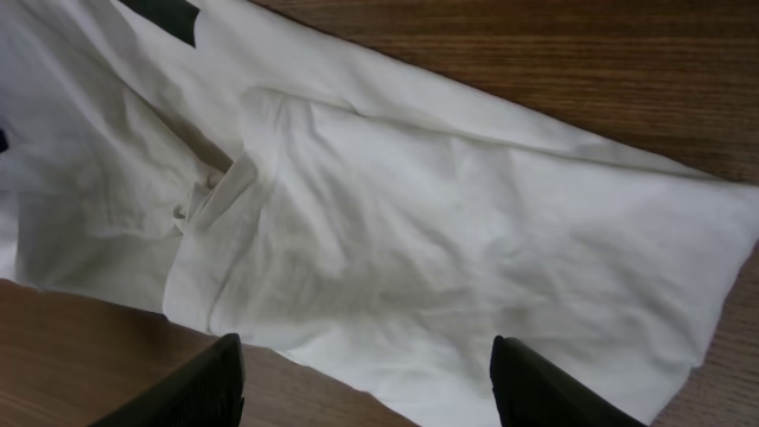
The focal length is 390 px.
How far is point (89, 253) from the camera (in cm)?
24.4
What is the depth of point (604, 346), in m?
0.17
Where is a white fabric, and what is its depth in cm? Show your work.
Position in the image: (420, 221)
Edges: (293, 358), (398, 63)
Apparent size = sqrt((398 - 293)^2 + (358 - 63)^2) = 313 px
True size: about 15.5 cm
Depth = focal length * true size / apparent size = 390 * 15.5 / 313 = 19.3 cm
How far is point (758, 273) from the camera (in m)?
0.15
